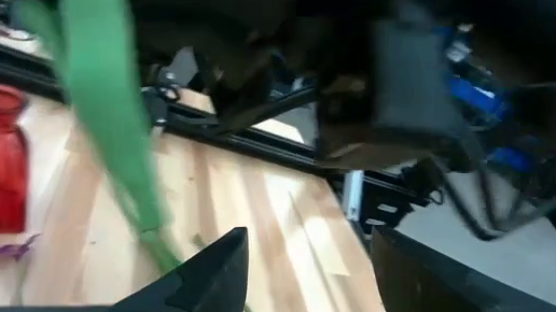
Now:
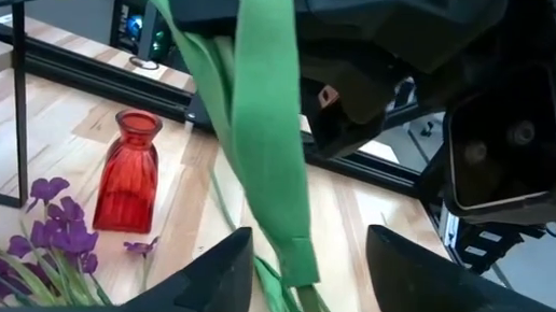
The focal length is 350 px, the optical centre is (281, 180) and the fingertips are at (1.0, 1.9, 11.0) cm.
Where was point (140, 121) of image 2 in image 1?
out of view
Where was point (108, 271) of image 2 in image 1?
out of view
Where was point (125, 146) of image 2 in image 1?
out of view
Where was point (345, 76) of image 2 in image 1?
[208, 43]
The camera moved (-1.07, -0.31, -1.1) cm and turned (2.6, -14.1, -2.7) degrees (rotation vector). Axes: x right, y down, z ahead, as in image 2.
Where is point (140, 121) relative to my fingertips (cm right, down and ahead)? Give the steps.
Match in image 1: out of view, so can't triangulate
Depth by eye ≈ 29.6 cm
Right of the camera = (x - centre x) · depth / focal length = (140 - 281) · 29.6 / 350 = -11.9 cm
Down from the camera = (y - centre y) · depth / focal length = (121 - 180) · 29.6 / 350 = -5.0 cm
From the fingertips = (right, down, depth) - fingertips = (-11.9, -5.0, 29.6) - (1.0, 1.9, 11.0) = (-12.9, -6.9, 18.6) cm
Would closing now pinch that exact spot? no
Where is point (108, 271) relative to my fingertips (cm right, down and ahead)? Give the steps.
Match in image 1: out of view, so can't triangulate
Depth by eye ≈ 29.3 cm
Right of the camera = (x - centre x) · depth / focal length = (108 - 281) · 29.3 / 350 = -14.5 cm
Down from the camera = (y - centre y) · depth / focal length = (271 - 180) · 29.3 / 350 = 7.6 cm
From the fingertips = (right, down, depth) - fingertips = (-14.5, 7.6, 29.3) - (1.0, 1.9, 11.0) = (-15.5, 5.7, 18.3) cm
Would closing now pinch that exact spot? no
